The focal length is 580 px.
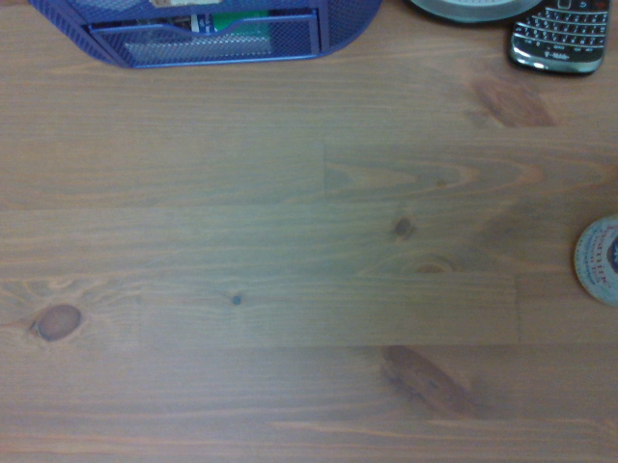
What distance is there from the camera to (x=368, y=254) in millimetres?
394

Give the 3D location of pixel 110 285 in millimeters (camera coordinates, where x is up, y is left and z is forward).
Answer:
(-41, 136, 401)

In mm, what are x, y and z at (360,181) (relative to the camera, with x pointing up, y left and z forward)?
(30, -34, 399)

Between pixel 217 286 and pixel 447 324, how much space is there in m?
0.155

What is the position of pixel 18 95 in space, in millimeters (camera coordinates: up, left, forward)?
(92, 206, 419)

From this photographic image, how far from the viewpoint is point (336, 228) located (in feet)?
1.301

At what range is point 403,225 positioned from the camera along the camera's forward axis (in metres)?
0.395

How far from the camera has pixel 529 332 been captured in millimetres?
384

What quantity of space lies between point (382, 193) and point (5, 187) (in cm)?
26.2

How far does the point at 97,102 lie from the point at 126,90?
2.3 centimetres

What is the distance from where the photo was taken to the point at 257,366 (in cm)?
39.1

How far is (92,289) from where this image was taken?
0.402m

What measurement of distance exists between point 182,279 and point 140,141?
10.2cm

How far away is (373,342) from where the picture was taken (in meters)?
0.388

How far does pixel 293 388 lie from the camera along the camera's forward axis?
388 millimetres

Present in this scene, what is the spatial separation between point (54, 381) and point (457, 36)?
1.180 ft

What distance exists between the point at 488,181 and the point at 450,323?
98mm

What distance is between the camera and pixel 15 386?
39.8 cm
